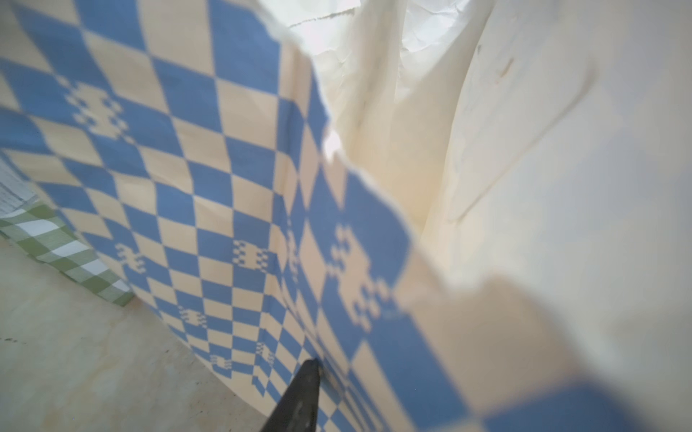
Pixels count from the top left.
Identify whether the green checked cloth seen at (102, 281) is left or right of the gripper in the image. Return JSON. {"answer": "left"}
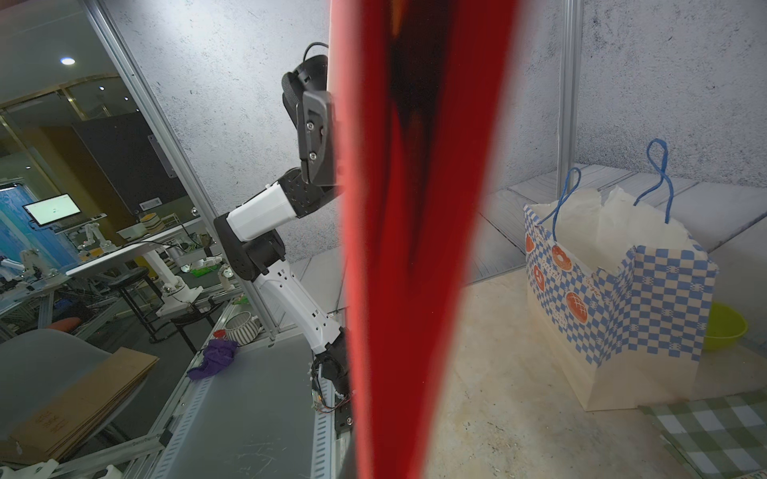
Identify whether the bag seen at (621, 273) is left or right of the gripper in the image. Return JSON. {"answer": "right"}
